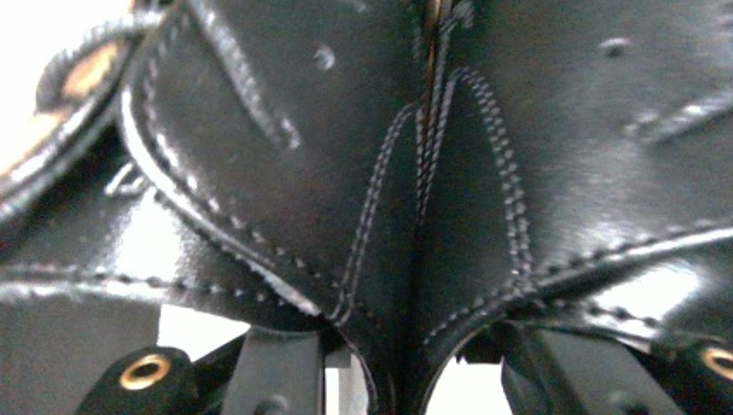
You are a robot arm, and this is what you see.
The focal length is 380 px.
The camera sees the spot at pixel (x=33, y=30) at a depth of 16.0 centimetres.
